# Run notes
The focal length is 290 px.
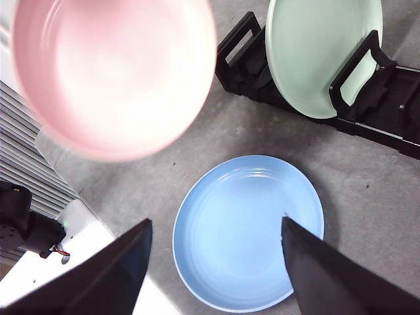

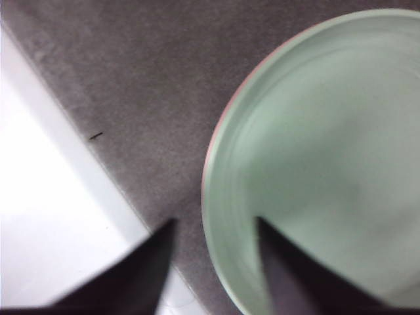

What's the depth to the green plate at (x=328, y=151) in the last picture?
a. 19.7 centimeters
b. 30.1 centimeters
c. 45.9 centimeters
a
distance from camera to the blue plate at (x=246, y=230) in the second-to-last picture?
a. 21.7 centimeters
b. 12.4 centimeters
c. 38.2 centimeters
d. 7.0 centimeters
c
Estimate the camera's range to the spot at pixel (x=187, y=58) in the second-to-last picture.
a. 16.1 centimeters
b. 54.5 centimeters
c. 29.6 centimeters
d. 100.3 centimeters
c
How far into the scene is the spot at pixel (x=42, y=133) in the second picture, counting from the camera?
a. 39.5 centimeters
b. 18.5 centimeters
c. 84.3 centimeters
b
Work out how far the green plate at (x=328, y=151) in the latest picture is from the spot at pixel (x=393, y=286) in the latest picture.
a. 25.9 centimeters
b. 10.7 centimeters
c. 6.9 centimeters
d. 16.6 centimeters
b
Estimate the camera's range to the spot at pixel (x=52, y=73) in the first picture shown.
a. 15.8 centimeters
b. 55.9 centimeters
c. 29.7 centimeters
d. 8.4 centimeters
c
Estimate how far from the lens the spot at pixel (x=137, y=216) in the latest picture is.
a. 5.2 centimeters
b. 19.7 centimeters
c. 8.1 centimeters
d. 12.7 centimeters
b
